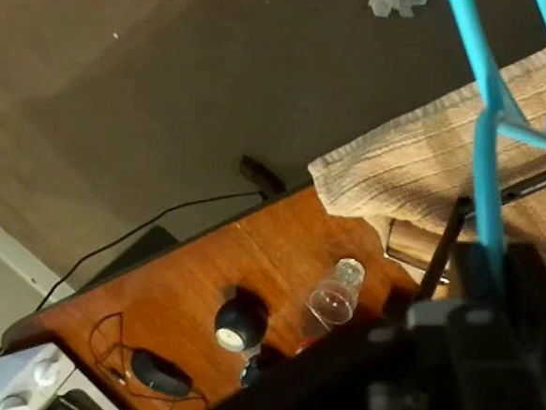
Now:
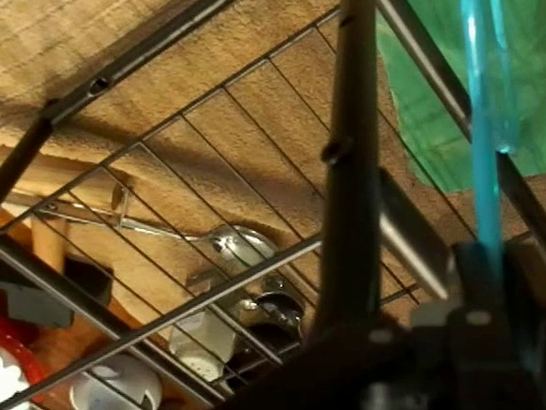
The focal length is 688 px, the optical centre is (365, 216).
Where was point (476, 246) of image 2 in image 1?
on the gripper
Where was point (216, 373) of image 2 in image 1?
out of view
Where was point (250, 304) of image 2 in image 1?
out of view
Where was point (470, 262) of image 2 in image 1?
on the gripper
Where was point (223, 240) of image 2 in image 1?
out of view
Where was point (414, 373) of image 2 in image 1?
on the gripper
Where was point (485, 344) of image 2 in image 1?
on the gripper
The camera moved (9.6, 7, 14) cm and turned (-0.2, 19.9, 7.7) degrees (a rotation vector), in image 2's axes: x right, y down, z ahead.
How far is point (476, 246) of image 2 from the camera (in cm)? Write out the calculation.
In image 1: it moves with the camera, so can't triangulate
Depth ~ 16.3 cm
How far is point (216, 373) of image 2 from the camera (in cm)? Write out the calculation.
In image 1: out of view, so can't triangulate
Depth ~ 57.1 cm
